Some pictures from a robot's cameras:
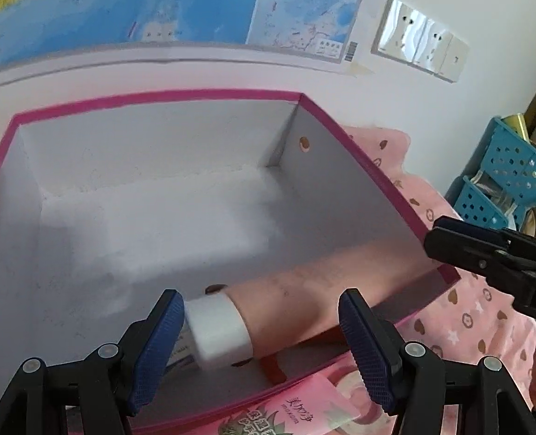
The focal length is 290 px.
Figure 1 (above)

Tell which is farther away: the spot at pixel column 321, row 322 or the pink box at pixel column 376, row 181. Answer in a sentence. Of the spot at pixel column 321, row 322 and the pink box at pixel column 376, row 181, the one farther from the camera is the pink box at pixel column 376, row 181.
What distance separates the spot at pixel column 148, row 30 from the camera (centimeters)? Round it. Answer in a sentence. In camera coordinates, the spot at pixel column 148, row 30 has a depth of 21 cm.
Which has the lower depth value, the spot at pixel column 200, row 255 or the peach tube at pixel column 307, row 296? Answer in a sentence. Between the spot at pixel column 200, row 255 and the peach tube at pixel column 307, row 296, the one more in the foreground is the peach tube at pixel column 307, row 296.
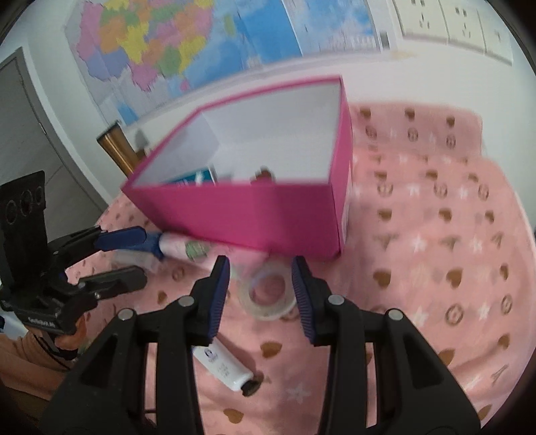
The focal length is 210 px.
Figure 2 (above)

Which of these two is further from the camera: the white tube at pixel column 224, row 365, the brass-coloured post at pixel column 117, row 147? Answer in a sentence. When the white tube at pixel column 224, row 365 and the brass-coloured post at pixel column 117, row 147 are compared by camera distance, the farther is the brass-coloured post.
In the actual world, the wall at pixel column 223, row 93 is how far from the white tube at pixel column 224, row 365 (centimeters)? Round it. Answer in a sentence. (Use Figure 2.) Going straight from the wall at pixel column 223, row 93 to the white tube at pixel column 224, row 365 covers 45 cm.
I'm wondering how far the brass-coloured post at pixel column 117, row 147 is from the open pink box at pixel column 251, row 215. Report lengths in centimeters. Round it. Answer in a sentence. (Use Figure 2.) From the open pink box at pixel column 251, row 215 to the brass-coloured post at pixel column 117, row 147 it is 53 cm.
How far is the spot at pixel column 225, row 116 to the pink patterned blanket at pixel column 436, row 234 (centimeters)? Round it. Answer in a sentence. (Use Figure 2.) Between the spot at pixel column 225, row 116 and the pink patterned blanket at pixel column 436, row 234, the distance is 40 cm.
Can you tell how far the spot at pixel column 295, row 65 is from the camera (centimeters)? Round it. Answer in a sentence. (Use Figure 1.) The estimated depth of the spot at pixel column 295, row 65 from the camera is 30 cm.
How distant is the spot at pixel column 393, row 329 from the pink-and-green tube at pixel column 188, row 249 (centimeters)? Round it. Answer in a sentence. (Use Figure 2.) The Euclidean distance from the pink-and-green tube at pixel column 188, row 249 to the spot at pixel column 393, row 329 measures 22 cm.
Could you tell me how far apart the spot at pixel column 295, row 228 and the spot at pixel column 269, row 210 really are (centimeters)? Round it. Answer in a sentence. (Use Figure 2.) A string stretched from the spot at pixel column 295, row 228 to the spot at pixel column 269, row 210 would measure 3 cm.
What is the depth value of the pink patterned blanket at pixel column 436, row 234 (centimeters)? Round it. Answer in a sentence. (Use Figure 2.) From the look of it, the pink patterned blanket at pixel column 436, row 234 is 16 cm from the camera.
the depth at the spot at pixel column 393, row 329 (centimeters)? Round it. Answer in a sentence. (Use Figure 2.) The photo places the spot at pixel column 393, row 329 at a depth of 5 cm.
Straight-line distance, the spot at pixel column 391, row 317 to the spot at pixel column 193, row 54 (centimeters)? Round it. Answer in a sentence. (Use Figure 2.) The 3D distance between the spot at pixel column 391, row 317 and the spot at pixel column 193, row 54 comes to 49 cm.
